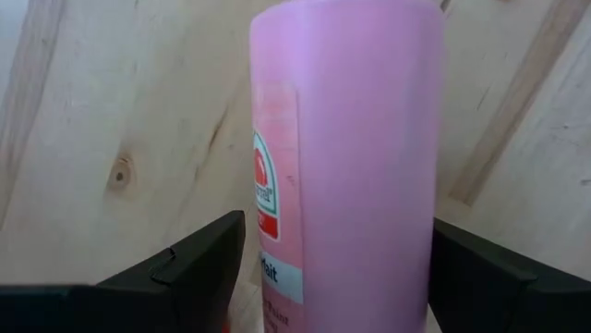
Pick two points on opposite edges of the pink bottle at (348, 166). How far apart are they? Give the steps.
Actual size ~ 4.5 cm
Edge pixels: (256, 166), (434, 166)
Size in the image = 434 - 256 = 178 px
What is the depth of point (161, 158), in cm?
10.9
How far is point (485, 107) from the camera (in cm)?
10.5
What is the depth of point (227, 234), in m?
0.088
